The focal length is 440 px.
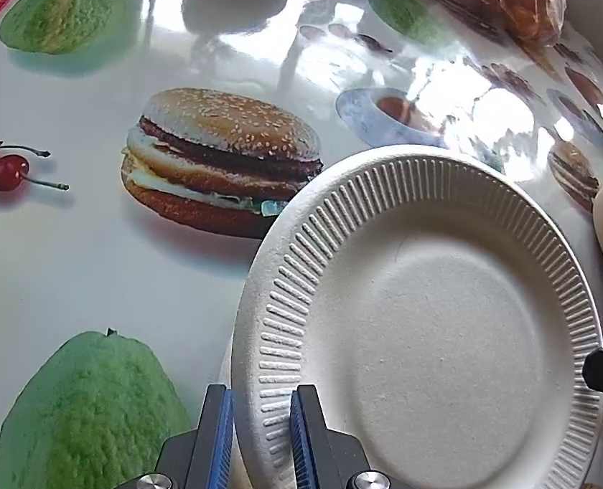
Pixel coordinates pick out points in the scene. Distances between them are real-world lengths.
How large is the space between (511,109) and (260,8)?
8.55 inches

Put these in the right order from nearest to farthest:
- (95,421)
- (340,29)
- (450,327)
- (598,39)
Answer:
(95,421)
(450,327)
(340,29)
(598,39)

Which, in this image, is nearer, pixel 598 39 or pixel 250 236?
pixel 250 236

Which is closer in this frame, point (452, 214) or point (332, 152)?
point (452, 214)

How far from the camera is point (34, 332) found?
0.440ft

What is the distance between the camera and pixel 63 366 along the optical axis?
133 millimetres

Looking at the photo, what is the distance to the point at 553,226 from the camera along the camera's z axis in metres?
0.178

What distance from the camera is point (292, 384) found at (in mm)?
127

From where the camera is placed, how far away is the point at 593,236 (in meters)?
0.303

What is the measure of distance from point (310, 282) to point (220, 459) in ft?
0.225

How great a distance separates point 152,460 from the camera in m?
0.131

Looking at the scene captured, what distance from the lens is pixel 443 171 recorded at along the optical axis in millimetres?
168

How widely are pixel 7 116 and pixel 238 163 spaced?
0.113m

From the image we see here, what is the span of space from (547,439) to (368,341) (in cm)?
9.7

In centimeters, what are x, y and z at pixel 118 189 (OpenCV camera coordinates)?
(-7.5, -2.4, 17.1)

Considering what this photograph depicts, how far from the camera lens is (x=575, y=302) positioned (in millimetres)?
174

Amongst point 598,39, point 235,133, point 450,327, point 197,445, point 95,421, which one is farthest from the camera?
point 598,39

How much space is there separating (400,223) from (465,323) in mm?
46

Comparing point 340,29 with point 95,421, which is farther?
point 340,29

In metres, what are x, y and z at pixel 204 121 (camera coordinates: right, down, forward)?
(-0.046, -0.060, 0.203)

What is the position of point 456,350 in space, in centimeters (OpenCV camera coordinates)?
(6.0, 3.9, 15.7)

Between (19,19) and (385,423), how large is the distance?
274 millimetres

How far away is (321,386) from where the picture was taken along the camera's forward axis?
134 millimetres
